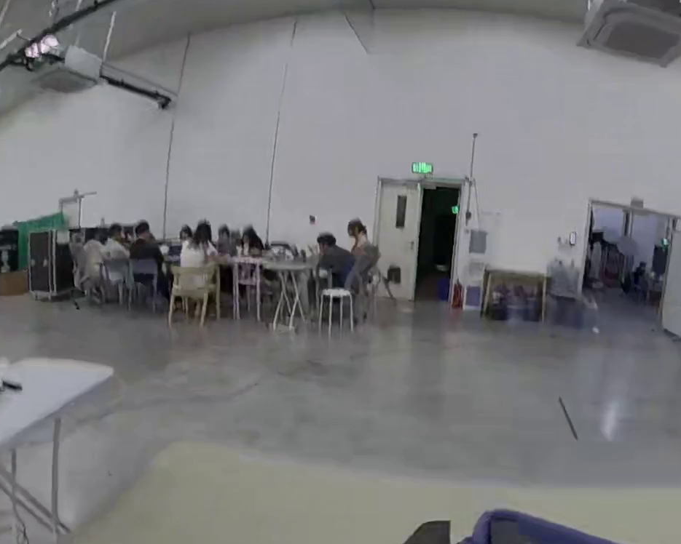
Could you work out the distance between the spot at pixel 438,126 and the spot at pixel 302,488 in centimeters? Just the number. 674
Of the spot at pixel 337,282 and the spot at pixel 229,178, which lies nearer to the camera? spot at pixel 337,282
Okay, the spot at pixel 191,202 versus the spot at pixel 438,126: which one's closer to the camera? spot at pixel 438,126
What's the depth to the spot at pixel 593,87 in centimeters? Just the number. 587
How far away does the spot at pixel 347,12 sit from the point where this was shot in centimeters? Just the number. 589
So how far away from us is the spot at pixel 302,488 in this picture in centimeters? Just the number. 92
